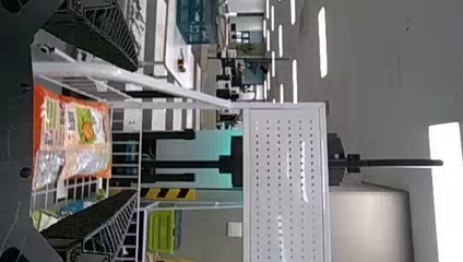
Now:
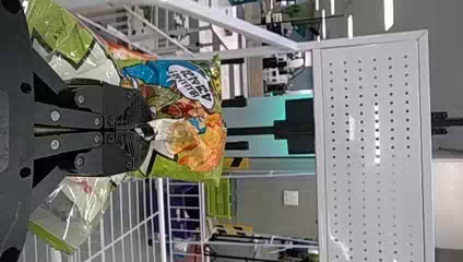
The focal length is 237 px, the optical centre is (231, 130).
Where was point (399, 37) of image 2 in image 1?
[306, 106]
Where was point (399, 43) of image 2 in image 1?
[306, 110]
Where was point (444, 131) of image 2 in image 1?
[358, 170]
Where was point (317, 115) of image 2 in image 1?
[245, 162]
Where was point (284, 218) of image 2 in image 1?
[228, 251]
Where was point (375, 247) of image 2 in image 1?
out of view
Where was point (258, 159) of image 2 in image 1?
[204, 191]
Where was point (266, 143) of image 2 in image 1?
[212, 176]
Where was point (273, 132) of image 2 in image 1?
[219, 166]
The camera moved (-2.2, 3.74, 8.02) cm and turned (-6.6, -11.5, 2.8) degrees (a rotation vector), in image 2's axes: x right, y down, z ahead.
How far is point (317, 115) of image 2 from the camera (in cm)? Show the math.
Match in image 1: (245, 162)
Lens distortion: small
Corrected for the turn = (245, 162) rotated by (6.6, 11.5, -2.8) degrees = (295, 133)
Parallax in x = 295 − 317 = -22 px
Pixels from centre = 295 − 231 = 64 px
Depth = (focal length × move right − pixels from centre × move ahead) / parallax = (237 × (-2.2) − 64 × 8.02) / (-22) = (-521.4 − 513.28) / (-22) = -1034.68 / (-22) = 47.0 cm
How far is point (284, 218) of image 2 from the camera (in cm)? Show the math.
Match in image 1: (228, 251)
Lens distortion: small
Corrected for the turn = (228, 251) rotated by (6.6, 11.5, -2.8) degrees = (280, 219)
Parallax in x = 280 − 284 = -4 px, too small to triangulate
Estimated depth ≈ 208.7 cm
